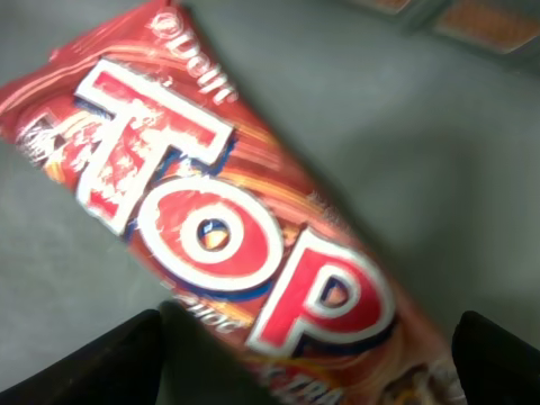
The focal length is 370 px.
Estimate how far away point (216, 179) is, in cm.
8.3
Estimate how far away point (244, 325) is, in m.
0.086
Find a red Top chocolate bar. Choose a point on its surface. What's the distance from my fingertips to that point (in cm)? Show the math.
Where the fingertips would meet: pixel (302, 332), depth ≈ 9.5 cm
Red Top chocolate bar: pixel (127, 117), depth ≈ 8.0 cm
Forward = object depth − fingertip depth = 8.0 − 9.5 = -1.5 cm
Right of the fingertips ≈ -3.8 cm
Down from the fingertips ≈ -5.3 cm
Straight-line distance = √(forward² + right² + down²) = √((-1.5)² + (-3.8)² + (-5.3)²) = 6.7 cm
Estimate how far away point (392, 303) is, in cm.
9.4
